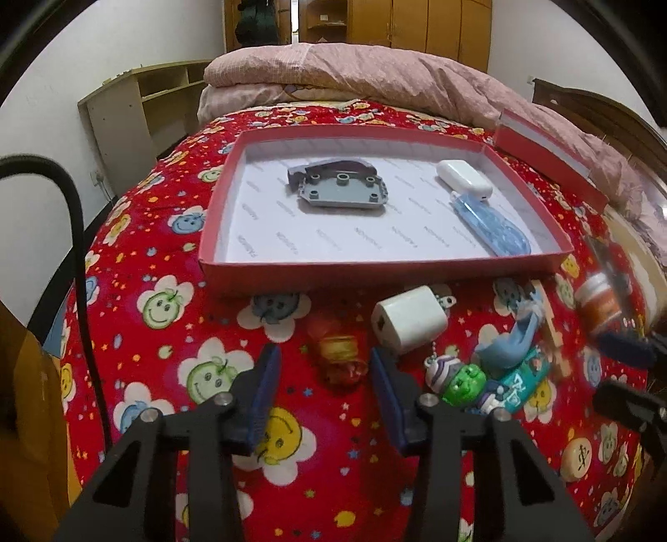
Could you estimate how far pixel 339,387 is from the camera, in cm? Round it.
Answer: About 12cm.
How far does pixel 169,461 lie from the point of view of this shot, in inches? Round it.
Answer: About 2in.
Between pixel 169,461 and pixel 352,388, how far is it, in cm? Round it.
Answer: About 9cm.
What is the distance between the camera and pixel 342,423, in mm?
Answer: About 107mm.
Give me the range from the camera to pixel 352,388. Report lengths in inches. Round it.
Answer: About 5in.
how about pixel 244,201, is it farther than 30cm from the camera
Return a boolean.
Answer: False
